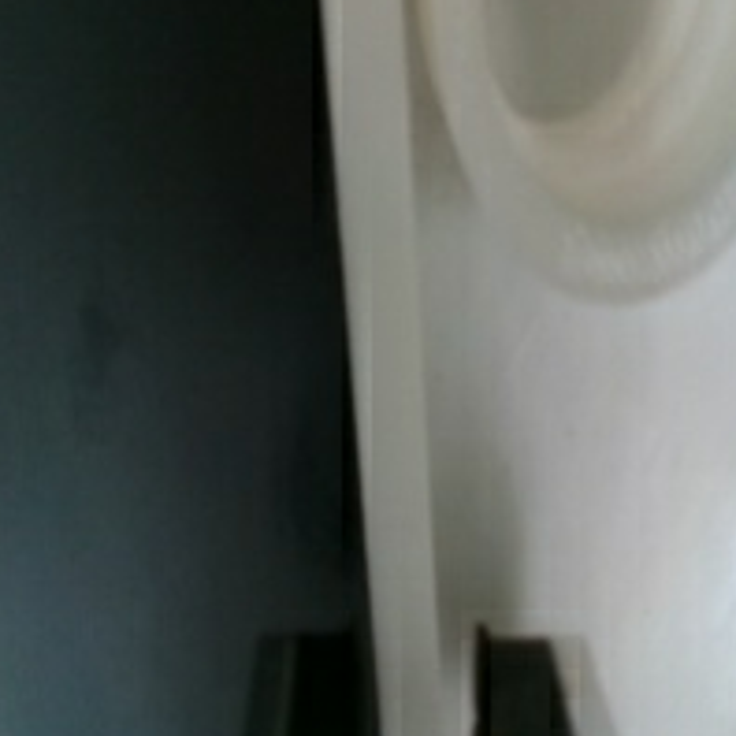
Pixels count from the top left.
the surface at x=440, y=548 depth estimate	81 millimetres
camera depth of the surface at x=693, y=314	80 millimetres
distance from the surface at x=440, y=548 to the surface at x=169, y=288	41 millimetres
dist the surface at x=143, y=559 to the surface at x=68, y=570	11 millimetres
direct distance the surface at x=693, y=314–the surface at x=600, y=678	35 millimetres
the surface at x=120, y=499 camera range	81 millimetres
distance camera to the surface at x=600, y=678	93 millimetres
